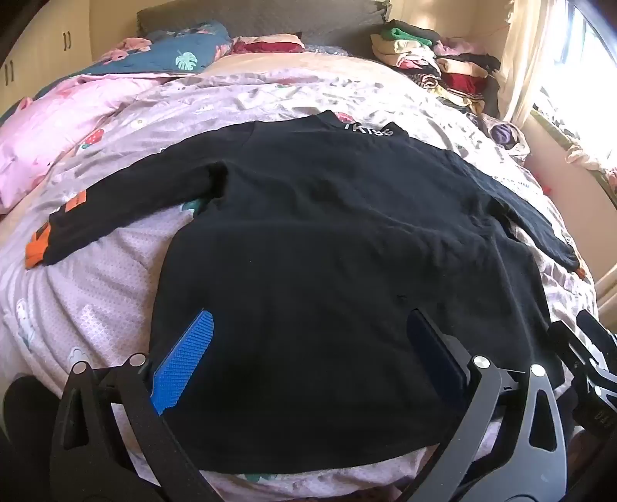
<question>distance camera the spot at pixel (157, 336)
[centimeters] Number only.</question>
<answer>13.3</answer>
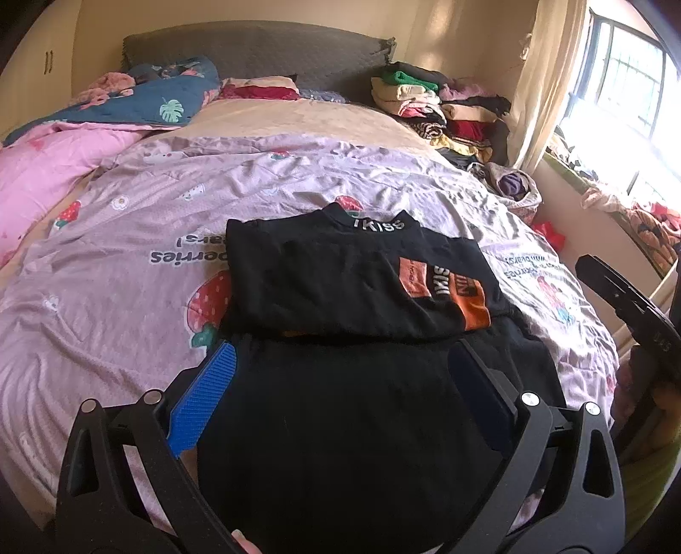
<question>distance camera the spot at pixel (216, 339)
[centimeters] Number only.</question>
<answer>22.7</answer>
